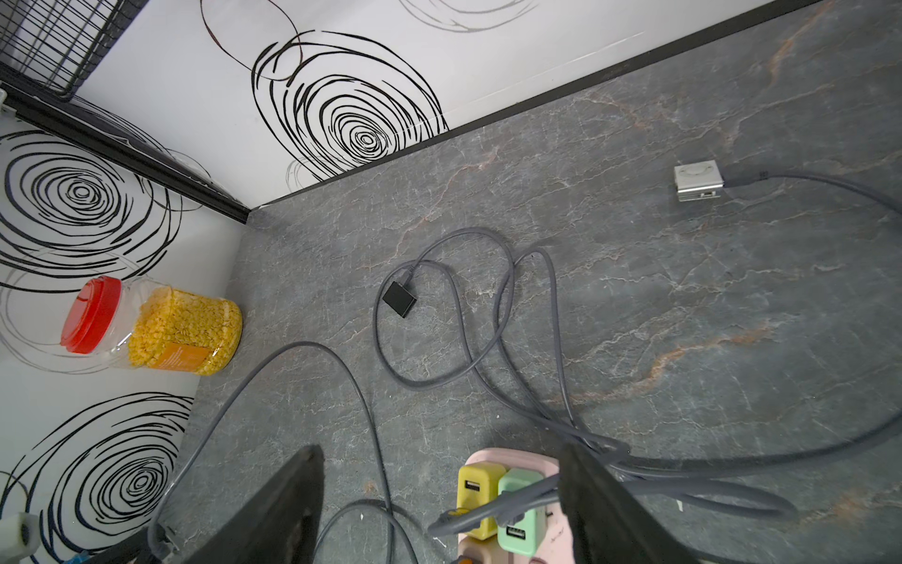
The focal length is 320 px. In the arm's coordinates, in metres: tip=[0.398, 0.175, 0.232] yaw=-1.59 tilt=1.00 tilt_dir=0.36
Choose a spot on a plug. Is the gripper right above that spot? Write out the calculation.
Plug: pixel (521, 535)
Going straight down, the gripper lands at: (571, 446)
Gap right in the image: about -0.026 m
Gap up in the image: about -0.048 m
Image right, in the arm's axes = (cos(yaw), sin(yaw)) = (cos(-1.59), sin(-1.59)) = (-0.019, -1.000)
Image up, in the arm's axes = (-sin(yaw), cos(yaw)) = (1.000, -0.019)
Move = gap right * image right + gap up * image up = -0.026 * (-0.019, -1.000) + (-0.048) * (1.000, -0.019) = (-0.048, 0.027) m
Goal = tip + move = (0.398, 0.175) + (-0.048, 0.027) = (0.350, 0.202) m
Distance to move = sqrt((-0.048)^2 + 0.027^2) = 0.055 m
Lined up (within 0.02 m)? 0.055 >= 0.02, so no
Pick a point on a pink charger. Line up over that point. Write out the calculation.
Pink charger: pixel (521, 457)
Going straight down, the gripper lands at: (571, 446)
Gap right in the image: about -0.036 m
Gap up in the image: about -0.008 m
Image right, in the arm's axes = (cos(yaw), sin(yaw)) = (cos(-1.59), sin(-1.59)) = (-0.019, -1.000)
Image up, in the arm's axes = (-sin(yaw), cos(yaw)) = (1.000, -0.019)
Move = gap right * image right + gap up * image up = -0.036 * (-0.019, -1.000) + (-0.008) * (1.000, -0.019) = (-0.007, 0.036) m
Goal = tip + move = (0.398, 0.175) + (-0.007, 0.036) = (0.391, 0.211) m
Distance to move = sqrt((-0.007)^2 + 0.036^2) = 0.037 m
Already lined up (within 0.02 m)? 0.037 >= 0.02, so no
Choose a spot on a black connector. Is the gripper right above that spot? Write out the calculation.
Black connector: pixel (399, 298)
Going straight down, the gripper lands at: (571, 446)
Gap right in the image: about -0.182 m
Gap up in the image: about 0.155 m
Image right, in the arm's axes = (cos(yaw), sin(yaw)) = (cos(-1.59), sin(-1.59)) = (-0.019, -1.000)
Image up, in the arm's axes = (-sin(yaw), cos(yaw)) = (1.000, -0.019)
Move = gap right * image right + gap up * image up = -0.182 * (-0.019, -1.000) + 0.155 * (1.000, -0.019) = (0.158, 0.179) m
Goal = tip + move = (0.398, 0.175) + (0.158, 0.179) = (0.556, 0.354) m
Distance to move = sqrt(0.158^2 + 0.179^2) = 0.239 m
Lined up (within 0.02 m)? 0.239 >= 0.02, so no
